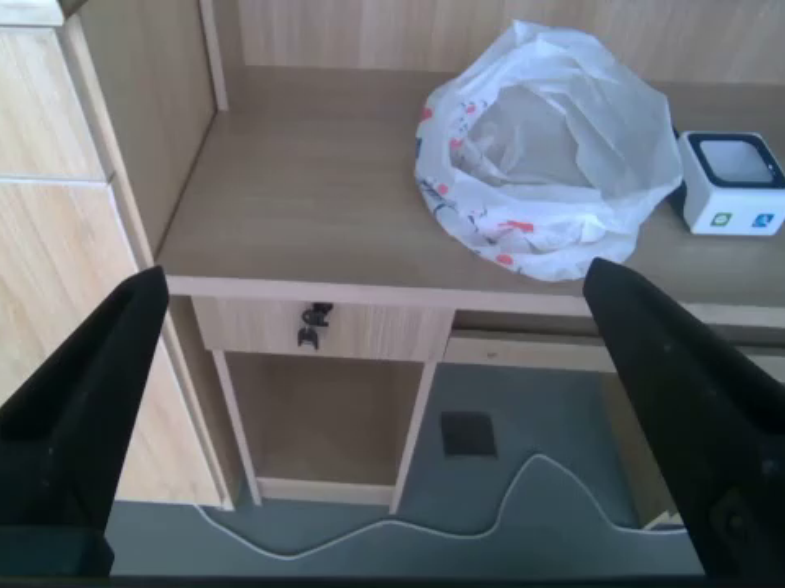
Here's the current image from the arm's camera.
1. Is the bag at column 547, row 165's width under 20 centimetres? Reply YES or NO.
NO.
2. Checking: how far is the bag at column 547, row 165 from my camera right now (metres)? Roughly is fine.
0.66 metres.
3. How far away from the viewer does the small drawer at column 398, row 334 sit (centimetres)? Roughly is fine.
The small drawer at column 398, row 334 sits about 62 centimetres away.
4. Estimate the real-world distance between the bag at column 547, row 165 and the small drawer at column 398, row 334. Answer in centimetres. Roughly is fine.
It's about 29 centimetres.
